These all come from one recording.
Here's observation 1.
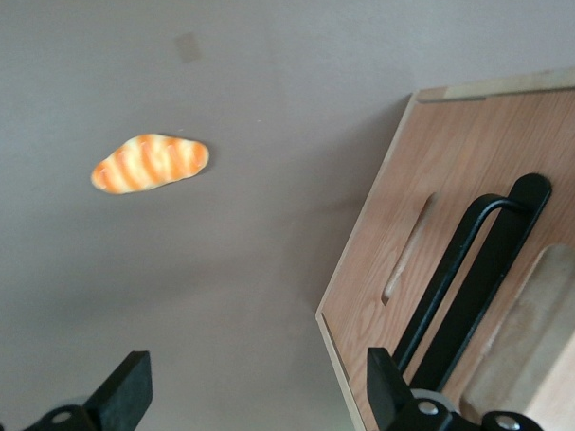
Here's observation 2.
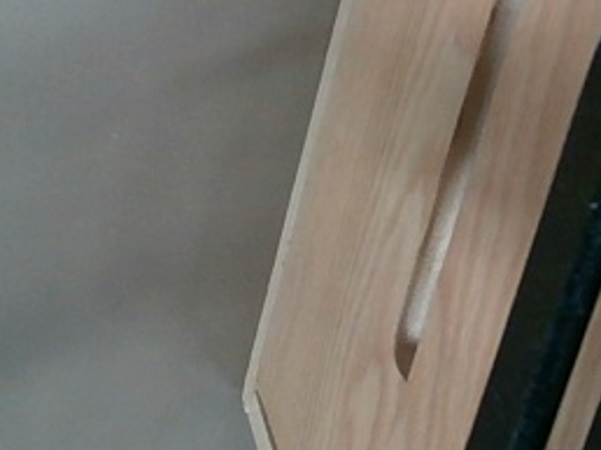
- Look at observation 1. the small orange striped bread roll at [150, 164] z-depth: 16.5 in
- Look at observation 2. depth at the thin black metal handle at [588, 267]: 5.4 in
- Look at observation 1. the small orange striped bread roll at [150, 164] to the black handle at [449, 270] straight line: 13.0 in
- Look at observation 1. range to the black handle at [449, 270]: 9.5 in
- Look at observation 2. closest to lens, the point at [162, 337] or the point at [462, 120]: the point at [462, 120]
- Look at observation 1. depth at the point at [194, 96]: 17.2 in
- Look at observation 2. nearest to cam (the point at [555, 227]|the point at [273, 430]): the point at [555, 227]
